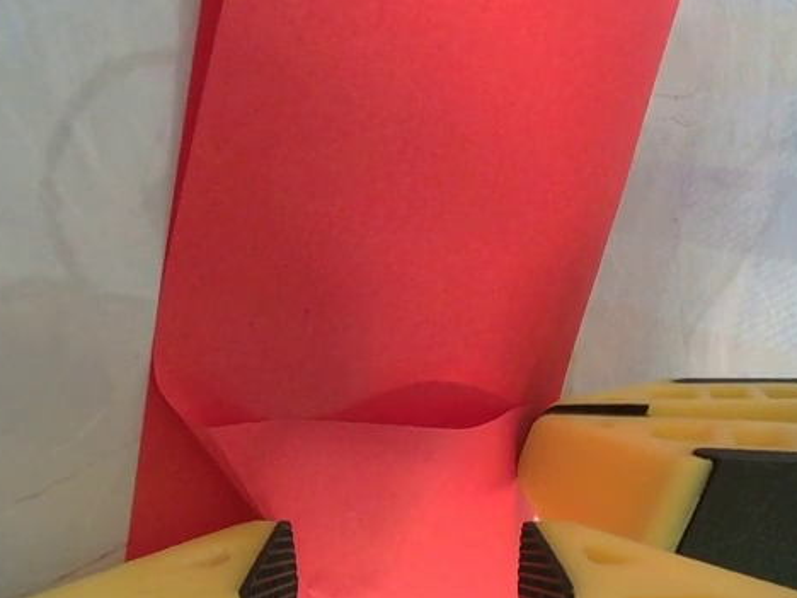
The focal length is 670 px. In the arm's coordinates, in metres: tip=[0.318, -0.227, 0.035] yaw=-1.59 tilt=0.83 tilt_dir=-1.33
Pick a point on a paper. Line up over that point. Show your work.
Paper: pixel (412, 145)
Going straight down, the gripper lands at: (328, 510)
Offset right in the image ≈ 0.018 m
Offset up in the image ≈ 0.054 m
Image right, in the arm's axes = (cos(yaw), sin(yaw)) = (cos(-1.59), sin(-1.59)) = (-0.019, -1.000)
Image up, in the arm's axes = (-sin(yaw), cos(yaw)) = (1.000, -0.019)
Move = offset right × image right + offset up × image up = 0.018 × (-0.019, -1.000) + 0.054 × (1.000, -0.019) = (0.054, -0.019) m
Target = tip + move = (0.318, -0.227) + (0.054, -0.019) = (0.372, -0.246) m
Distance to move = √(0.054² + (-0.019)²) = 0.057 m
Lined up before the move (within 0.02 m)? 0.057 ≥ 0.02, so no
